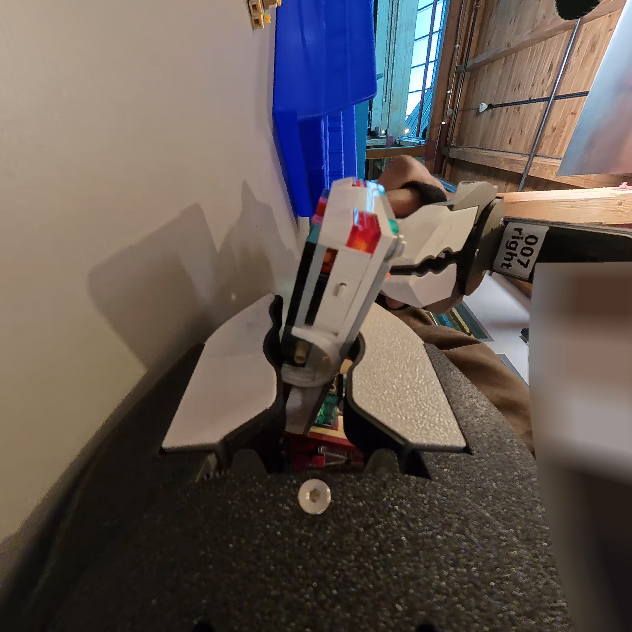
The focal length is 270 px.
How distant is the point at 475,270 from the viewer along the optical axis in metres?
0.202

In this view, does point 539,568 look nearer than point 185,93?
Yes

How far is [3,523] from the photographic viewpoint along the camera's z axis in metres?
0.047

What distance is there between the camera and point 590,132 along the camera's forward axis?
62.31 inches

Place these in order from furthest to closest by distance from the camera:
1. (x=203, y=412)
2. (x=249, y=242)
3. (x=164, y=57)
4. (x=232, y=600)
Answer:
(x=249, y=242) → (x=164, y=57) → (x=203, y=412) → (x=232, y=600)

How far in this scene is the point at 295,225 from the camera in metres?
0.422

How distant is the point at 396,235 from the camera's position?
74 mm

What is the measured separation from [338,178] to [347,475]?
498 mm

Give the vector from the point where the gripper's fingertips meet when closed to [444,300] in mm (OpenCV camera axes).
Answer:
(93, -2, 47)

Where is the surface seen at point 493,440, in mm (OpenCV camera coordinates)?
(42, 30, 63)

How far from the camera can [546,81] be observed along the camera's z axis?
122.43 inches

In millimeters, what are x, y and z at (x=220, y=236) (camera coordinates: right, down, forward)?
(-50, -41, 139)

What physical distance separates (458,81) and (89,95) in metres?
6.765

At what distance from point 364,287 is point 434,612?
0.219ft

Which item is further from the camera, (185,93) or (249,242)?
(249,242)

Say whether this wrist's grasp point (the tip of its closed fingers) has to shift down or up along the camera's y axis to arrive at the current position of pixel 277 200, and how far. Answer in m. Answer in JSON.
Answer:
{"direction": "up", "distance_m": 0.116}

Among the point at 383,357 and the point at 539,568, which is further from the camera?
the point at 383,357

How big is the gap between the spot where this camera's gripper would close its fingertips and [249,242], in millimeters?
76

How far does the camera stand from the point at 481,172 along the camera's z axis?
434.0 cm

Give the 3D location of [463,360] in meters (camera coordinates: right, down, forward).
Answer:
(0.212, 0.065, 0.381)

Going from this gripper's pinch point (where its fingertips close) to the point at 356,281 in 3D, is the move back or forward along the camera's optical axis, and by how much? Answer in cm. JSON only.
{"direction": "back", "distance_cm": 6.4}

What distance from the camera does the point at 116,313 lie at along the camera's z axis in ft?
0.239

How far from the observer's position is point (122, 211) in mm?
75

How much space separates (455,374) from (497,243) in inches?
7.23

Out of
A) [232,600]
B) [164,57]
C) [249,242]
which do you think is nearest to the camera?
[232,600]

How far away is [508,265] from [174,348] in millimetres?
243

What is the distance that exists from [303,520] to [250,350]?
0.177ft
